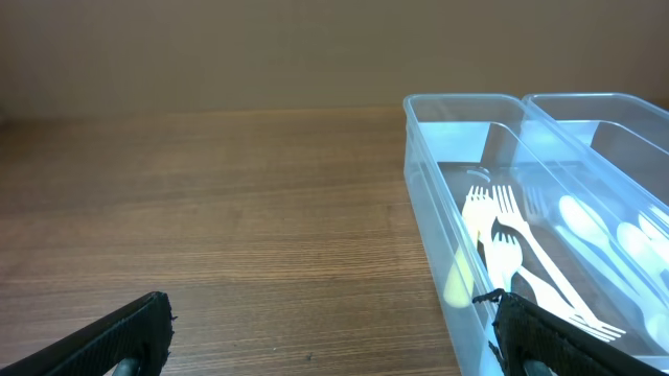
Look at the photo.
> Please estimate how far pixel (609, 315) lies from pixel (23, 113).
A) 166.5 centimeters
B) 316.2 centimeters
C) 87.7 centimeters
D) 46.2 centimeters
C
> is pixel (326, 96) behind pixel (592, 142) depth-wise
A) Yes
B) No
A
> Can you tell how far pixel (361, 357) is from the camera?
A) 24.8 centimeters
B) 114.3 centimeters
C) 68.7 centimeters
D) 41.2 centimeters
A
